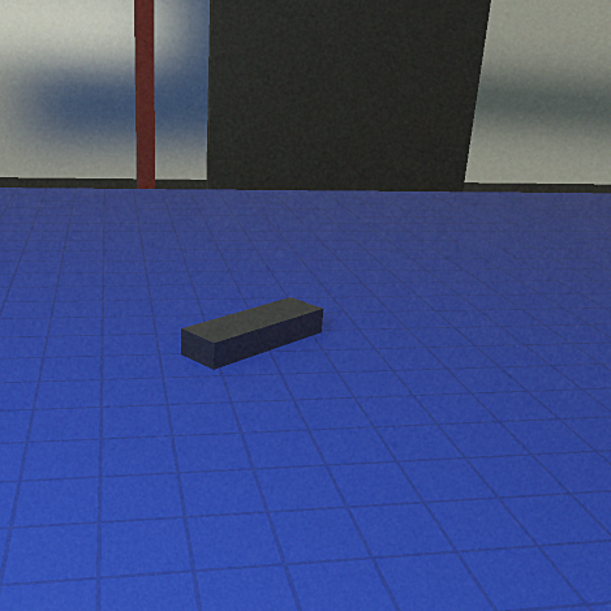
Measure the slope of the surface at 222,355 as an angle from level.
90 degrees.

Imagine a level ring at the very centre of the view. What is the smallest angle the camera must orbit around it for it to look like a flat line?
19 degrees.

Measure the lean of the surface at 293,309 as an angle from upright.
89 degrees.

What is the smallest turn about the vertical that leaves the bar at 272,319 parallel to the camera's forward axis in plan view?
40 degrees.

